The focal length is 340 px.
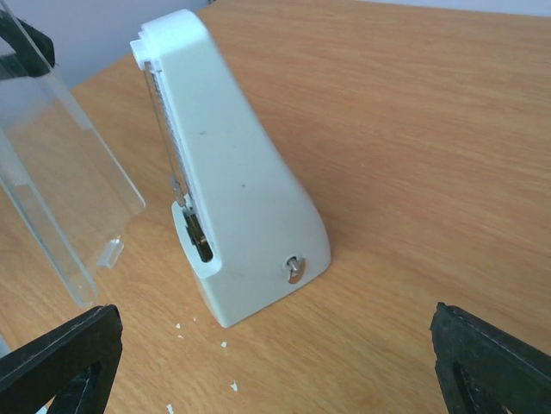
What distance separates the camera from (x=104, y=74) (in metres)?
0.600

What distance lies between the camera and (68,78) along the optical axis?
641mm

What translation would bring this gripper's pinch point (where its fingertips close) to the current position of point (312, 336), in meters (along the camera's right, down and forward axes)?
(0.028, 0.062, 0.151)

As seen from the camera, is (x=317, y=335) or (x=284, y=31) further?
(x=284, y=31)

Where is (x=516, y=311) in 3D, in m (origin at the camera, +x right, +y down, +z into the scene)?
(0.169, 0.074, 0.231)

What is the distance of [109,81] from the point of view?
579 millimetres

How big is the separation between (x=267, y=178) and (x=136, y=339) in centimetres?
17.8

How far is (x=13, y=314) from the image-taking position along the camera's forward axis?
1.002 ft

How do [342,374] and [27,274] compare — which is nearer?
[342,374]

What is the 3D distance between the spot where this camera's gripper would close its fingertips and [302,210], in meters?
0.133

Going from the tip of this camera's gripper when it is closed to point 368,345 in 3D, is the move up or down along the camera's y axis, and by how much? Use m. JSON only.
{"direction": "down", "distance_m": 0.064}

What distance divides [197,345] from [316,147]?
234mm

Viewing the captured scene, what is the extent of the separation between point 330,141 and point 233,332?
0.226m

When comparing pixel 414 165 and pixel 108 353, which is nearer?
pixel 108 353

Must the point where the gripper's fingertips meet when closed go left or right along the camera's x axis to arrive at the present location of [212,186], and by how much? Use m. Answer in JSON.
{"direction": "left", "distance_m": 0.034}

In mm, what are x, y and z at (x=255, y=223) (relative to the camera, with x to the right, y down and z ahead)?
(-11, 12, 211)

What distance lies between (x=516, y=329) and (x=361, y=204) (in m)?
0.147

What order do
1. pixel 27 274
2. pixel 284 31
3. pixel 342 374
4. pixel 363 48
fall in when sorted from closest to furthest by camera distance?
pixel 342 374 → pixel 27 274 → pixel 363 48 → pixel 284 31

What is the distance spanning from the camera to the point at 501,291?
242 millimetres

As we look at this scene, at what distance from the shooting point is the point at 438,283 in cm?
25.4

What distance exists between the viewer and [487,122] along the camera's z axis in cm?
35.3

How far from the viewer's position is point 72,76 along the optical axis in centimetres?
64.6

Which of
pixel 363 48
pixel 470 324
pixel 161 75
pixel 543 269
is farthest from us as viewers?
pixel 363 48

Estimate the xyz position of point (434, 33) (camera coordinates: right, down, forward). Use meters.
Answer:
(0.235, -0.250, 0.489)

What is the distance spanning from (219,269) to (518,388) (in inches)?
6.99

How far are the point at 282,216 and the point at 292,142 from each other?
18.8 centimetres

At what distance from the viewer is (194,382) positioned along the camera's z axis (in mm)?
240
